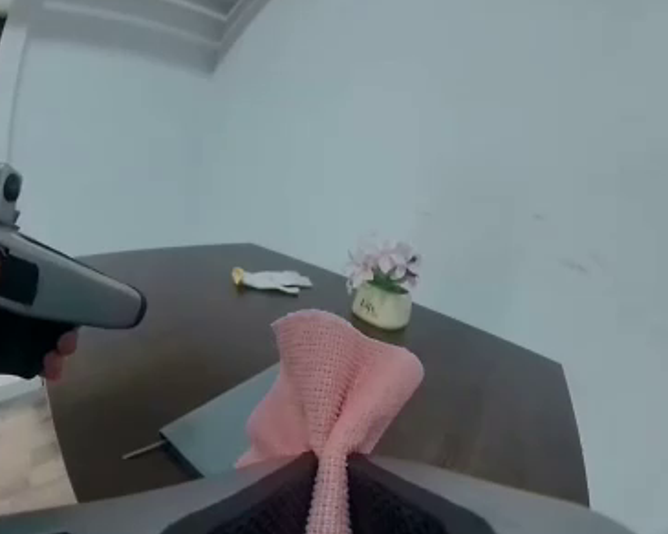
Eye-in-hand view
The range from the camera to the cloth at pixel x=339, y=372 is 11.5cm.
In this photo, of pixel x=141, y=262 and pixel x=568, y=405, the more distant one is pixel x=141, y=262.
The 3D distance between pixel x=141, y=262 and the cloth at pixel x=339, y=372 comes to 84.6cm.
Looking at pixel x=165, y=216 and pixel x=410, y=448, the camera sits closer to pixel x=410, y=448.
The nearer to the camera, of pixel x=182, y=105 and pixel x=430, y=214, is pixel x=430, y=214.
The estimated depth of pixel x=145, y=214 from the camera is 132.1cm.
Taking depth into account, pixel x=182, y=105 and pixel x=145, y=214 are 63.2cm apart.
